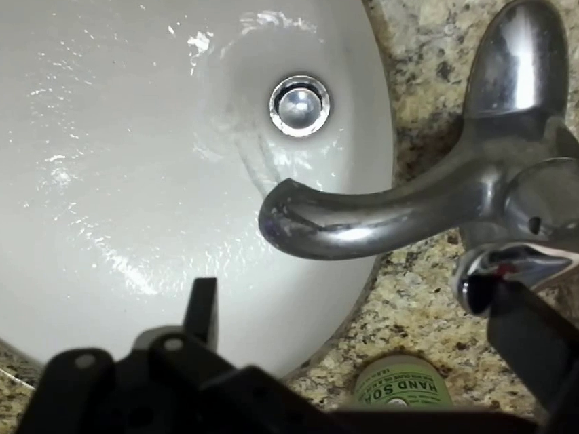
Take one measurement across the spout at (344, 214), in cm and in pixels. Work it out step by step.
True span ≈ 11.5 cm
Edges: (260, 231), (496, 184)
Apparent span = sqrt((496 - 260)^2 + (231 - 184)^2) = 241 px
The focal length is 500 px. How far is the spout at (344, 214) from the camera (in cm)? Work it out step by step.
Depth = focal length * true span / apparent span = 500 * 11.5 / 241 = 23.9 cm
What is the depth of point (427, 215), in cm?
23.5
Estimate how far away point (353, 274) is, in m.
0.376
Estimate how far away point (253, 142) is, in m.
0.446
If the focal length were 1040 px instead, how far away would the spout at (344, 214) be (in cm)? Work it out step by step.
Depth = focal length * true span / apparent span = 1040 * 11.5 / 241 = 49.6 cm
